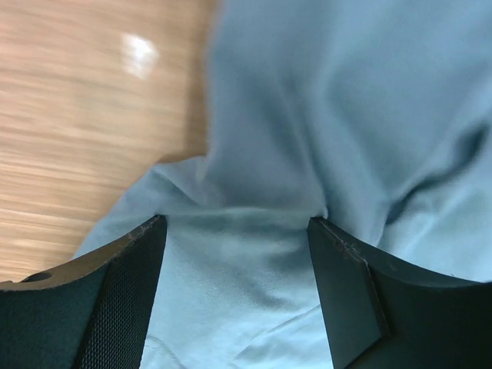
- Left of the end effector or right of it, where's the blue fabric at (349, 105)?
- Right
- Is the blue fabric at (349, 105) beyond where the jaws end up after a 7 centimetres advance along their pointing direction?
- No
